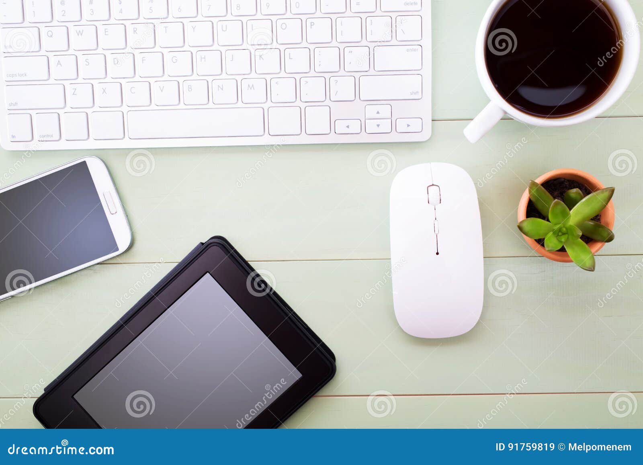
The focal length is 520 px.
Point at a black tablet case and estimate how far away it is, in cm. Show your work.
Location: (165, 282)
Edge pixels: (44, 388), (276, 292)
Span in pixels = √((276 − 44)² + (388 − 292)²) = 251 px
True span ≈ 17.0 cm
Distance from the camera = focal length × true span ÷ span in pixels = 520 × 17.0 ÷ 251 = 35.2 cm
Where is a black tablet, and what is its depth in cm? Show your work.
Location: (195, 355)
Edge pixels: (36, 402), (306, 324)
Span in pixels = √((306 − 36)² + (402 − 324)²) = 281 px
True span ≈ 19.0 cm
Distance from the camera = focal length × true span ÷ span in pixels = 520 × 19.0 ÷ 281 = 35.2 cm
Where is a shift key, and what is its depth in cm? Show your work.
Location: (35, 97)
Edge pixels: (5, 98), (64, 96)
Span in pixels = √((64 − 5)² + (98 − 96)²) = 59 px
True span ≈ 3.9 cm
Distance from the camera = focal length × true span ÷ span in pixels = 520 × 3.9 ÷ 59 = 34.4 cm
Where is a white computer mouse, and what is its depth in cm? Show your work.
Location: (437, 251)
Edge pixels: (433, 164), (439, 336)
Span in pixels = √((439 − 433)² + (336 − 164)²) = 172 px
True span ≈ 10.9 cm
Distance from the camera = focal length × true span ÷ span in pixels = 520 × 10.9 ÷ 172 = 33.0 cm
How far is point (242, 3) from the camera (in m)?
0.34
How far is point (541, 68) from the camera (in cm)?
31.5
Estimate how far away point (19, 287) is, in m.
0.36
